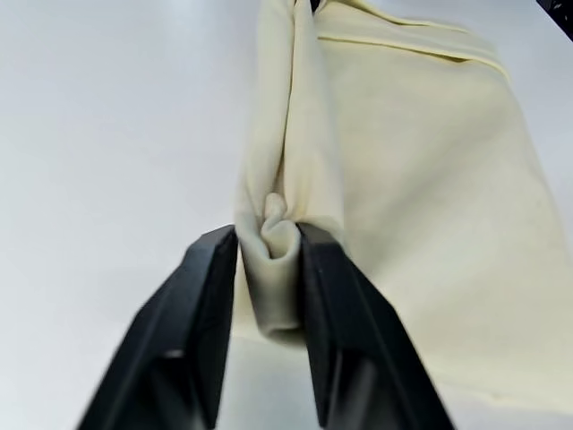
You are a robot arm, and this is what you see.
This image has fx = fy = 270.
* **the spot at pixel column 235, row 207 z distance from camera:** 10 centimeters
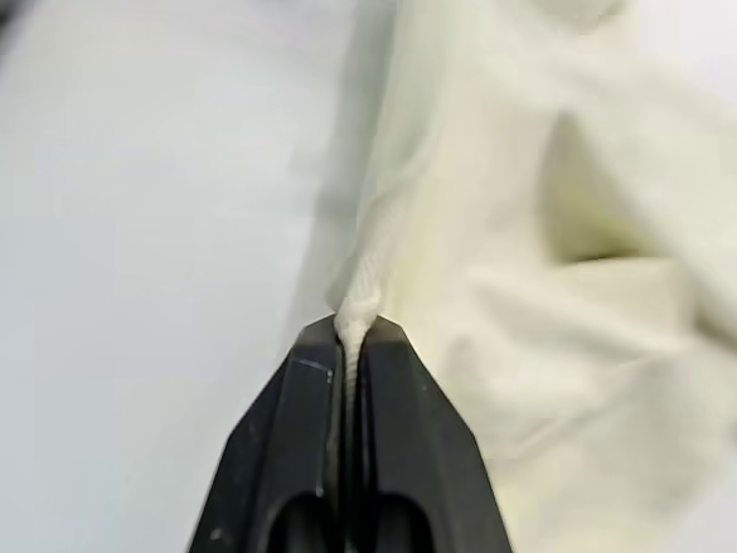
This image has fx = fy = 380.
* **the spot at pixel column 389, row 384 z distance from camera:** 7 centimeters
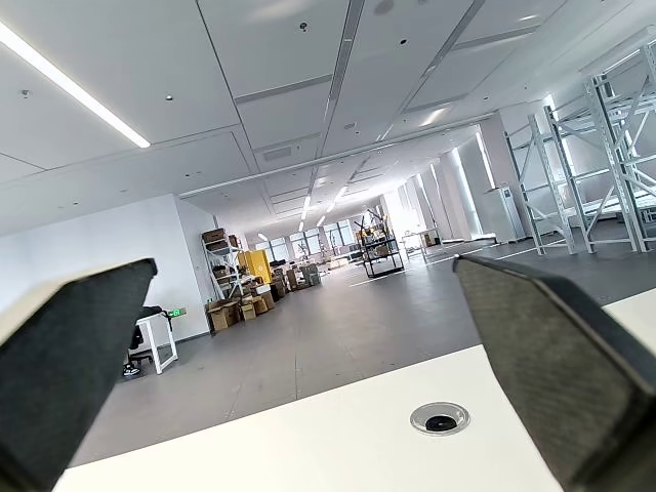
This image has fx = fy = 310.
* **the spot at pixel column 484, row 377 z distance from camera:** 43 centimeters
